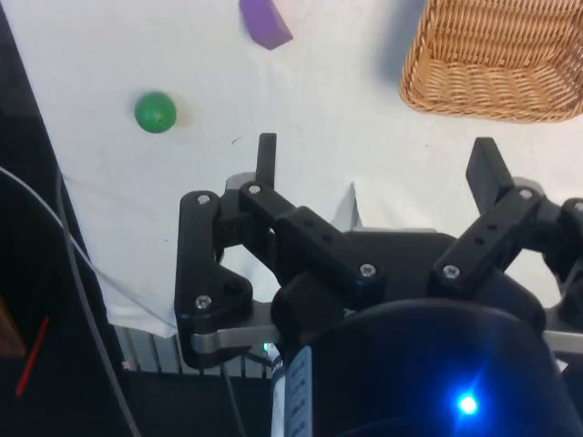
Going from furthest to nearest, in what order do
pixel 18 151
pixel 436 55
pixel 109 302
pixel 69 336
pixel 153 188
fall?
pixel 18 151 > pixel 69 336 > pixel 109 302 > pixel 153 188 > pixel 436 55

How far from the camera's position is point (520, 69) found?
56.1 cm

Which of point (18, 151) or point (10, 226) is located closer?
point (10, 226)

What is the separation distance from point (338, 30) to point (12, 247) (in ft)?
3.626

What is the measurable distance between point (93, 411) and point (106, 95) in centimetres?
75.1

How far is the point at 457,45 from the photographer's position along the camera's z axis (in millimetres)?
543

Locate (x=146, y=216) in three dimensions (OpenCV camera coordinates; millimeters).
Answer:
(-201, -16, 759)

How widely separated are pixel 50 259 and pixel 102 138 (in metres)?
0.782

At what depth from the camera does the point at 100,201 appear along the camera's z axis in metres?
0.744

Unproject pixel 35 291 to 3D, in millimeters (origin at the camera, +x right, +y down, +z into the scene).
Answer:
(-598, 148, 1296)

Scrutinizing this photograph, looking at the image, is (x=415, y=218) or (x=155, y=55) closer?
(x=155, y=55)

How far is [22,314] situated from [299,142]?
3.045 ft

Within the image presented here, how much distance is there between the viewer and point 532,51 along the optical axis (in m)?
0.545

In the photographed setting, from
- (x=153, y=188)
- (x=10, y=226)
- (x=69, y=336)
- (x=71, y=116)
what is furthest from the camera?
(x=10, y=226)

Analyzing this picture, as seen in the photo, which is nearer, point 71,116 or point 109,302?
point 71,116

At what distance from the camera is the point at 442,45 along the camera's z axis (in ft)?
1.787

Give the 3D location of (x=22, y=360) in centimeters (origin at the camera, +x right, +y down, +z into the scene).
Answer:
(-57.9, 28.4, 119.4)

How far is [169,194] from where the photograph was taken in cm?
72.7

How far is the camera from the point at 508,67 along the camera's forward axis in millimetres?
561

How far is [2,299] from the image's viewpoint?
1288mm

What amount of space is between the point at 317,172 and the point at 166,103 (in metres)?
0.200

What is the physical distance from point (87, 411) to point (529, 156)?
95.4 cm

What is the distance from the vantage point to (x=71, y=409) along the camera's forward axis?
1130 millimetres
